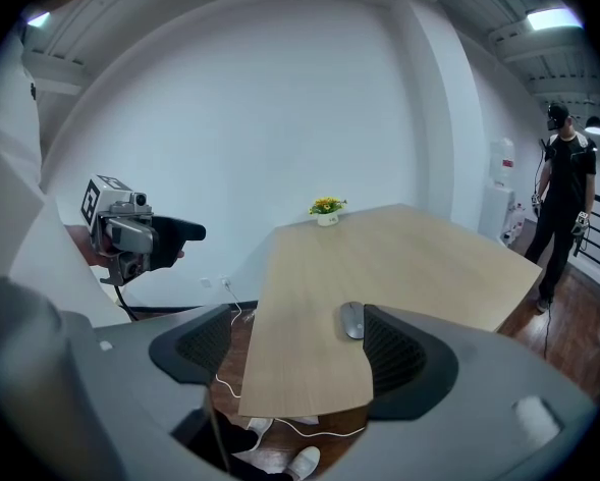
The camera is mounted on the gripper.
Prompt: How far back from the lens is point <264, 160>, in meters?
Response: 0.88 meters.

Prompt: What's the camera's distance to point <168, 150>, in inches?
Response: 31 inches.

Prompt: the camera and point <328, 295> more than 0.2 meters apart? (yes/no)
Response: Yes.

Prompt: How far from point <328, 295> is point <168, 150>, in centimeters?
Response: 132 centimeters.

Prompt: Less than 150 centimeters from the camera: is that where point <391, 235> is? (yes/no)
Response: Yes.

